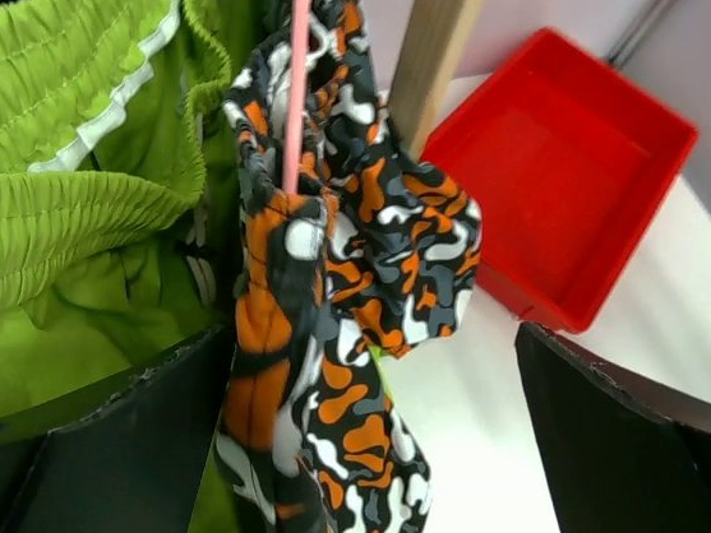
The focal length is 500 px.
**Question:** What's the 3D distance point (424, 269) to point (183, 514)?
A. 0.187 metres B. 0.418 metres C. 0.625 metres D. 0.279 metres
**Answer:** B

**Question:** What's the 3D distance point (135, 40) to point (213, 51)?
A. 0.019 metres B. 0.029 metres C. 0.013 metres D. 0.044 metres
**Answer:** D

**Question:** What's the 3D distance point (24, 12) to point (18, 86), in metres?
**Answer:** 0.024 metres.

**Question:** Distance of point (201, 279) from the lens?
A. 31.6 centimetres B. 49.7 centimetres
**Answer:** A

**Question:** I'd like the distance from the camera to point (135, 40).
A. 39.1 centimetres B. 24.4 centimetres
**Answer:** B

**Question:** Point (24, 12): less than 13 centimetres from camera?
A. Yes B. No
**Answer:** B

